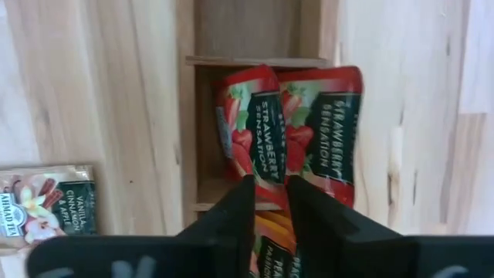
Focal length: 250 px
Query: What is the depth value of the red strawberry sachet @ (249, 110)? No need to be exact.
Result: approximately 0.13 metres
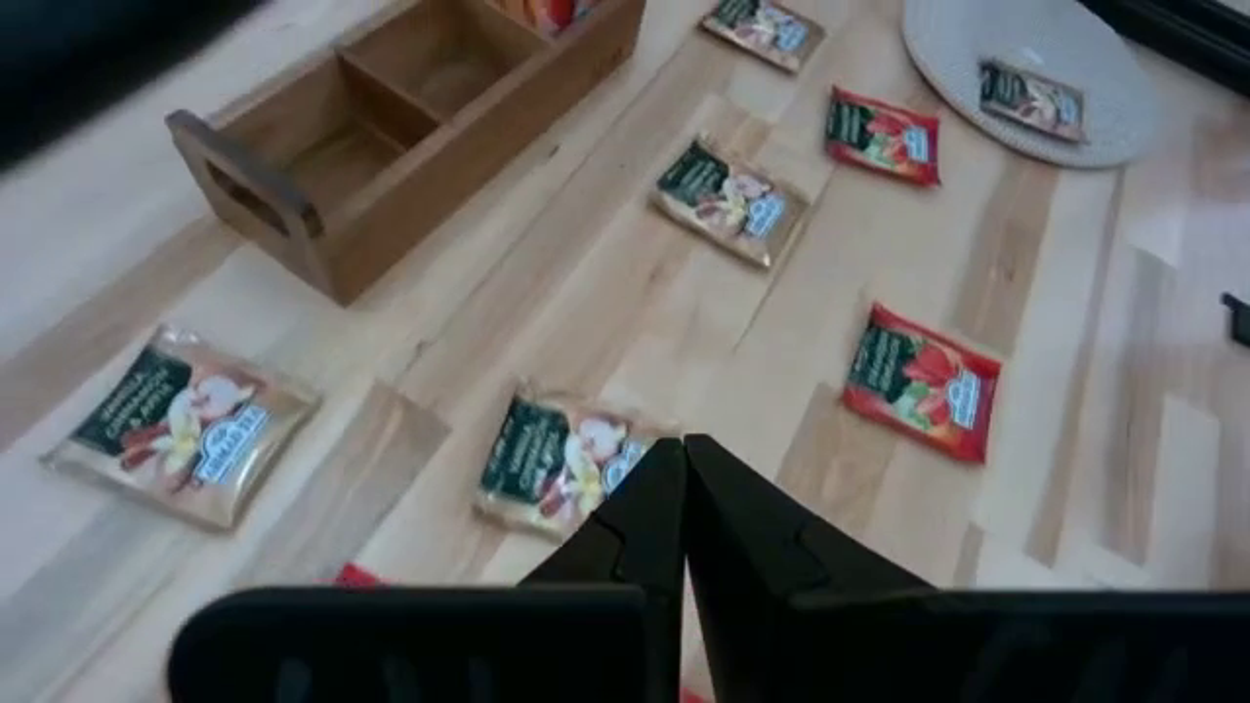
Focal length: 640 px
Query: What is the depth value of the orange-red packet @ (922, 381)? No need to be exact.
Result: approximately 0.32 metres
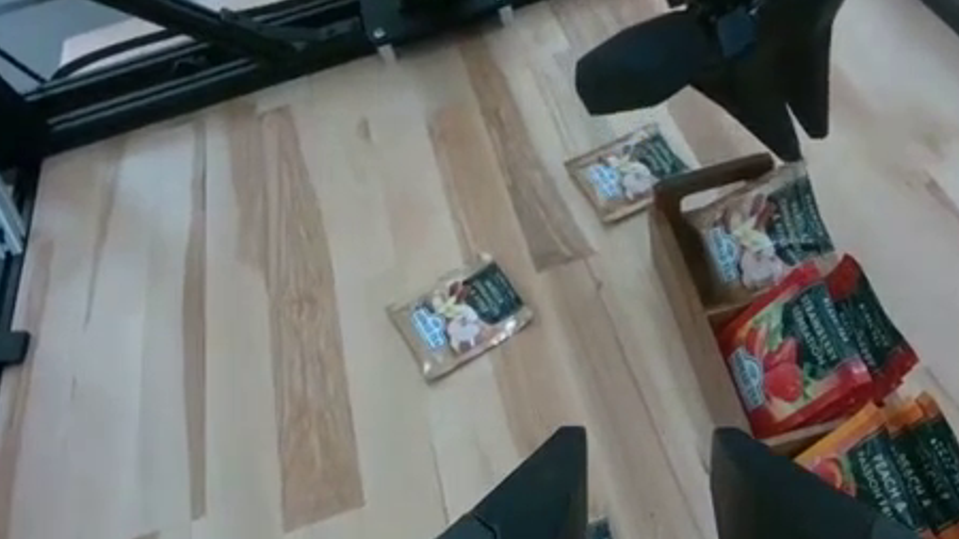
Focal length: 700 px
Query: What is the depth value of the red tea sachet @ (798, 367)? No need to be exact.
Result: approximately 0.33 metres
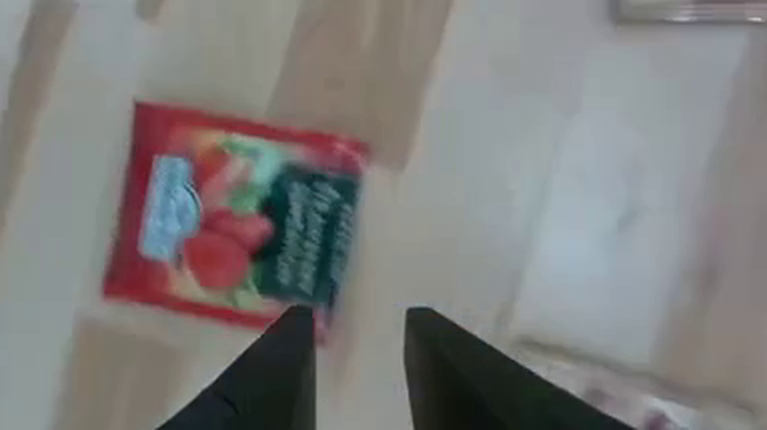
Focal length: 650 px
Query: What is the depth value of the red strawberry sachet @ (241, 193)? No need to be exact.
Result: approximately 0.21 metres
